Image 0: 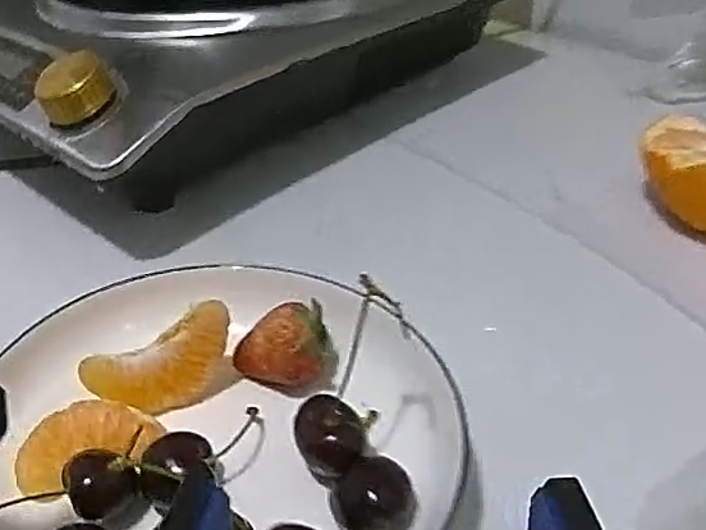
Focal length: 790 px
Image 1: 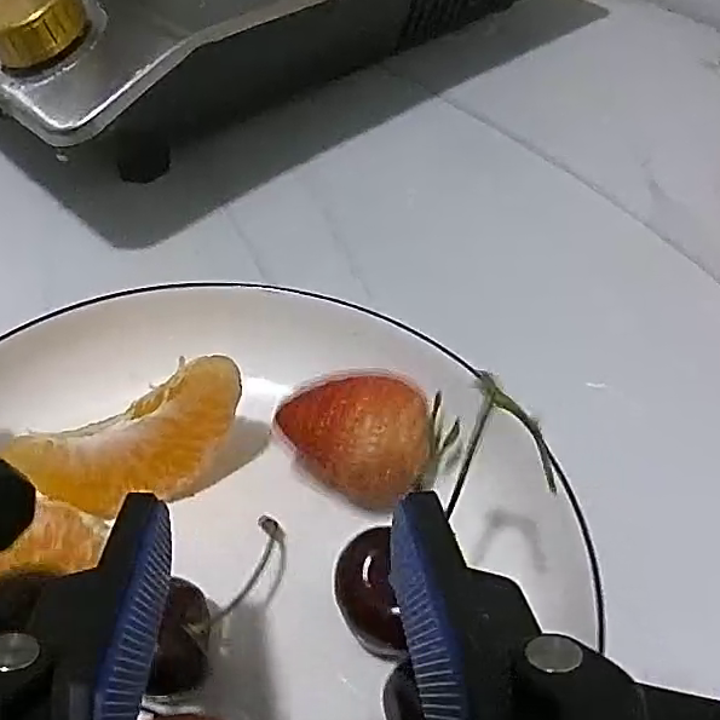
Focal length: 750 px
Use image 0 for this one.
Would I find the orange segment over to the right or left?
left

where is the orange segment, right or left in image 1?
left

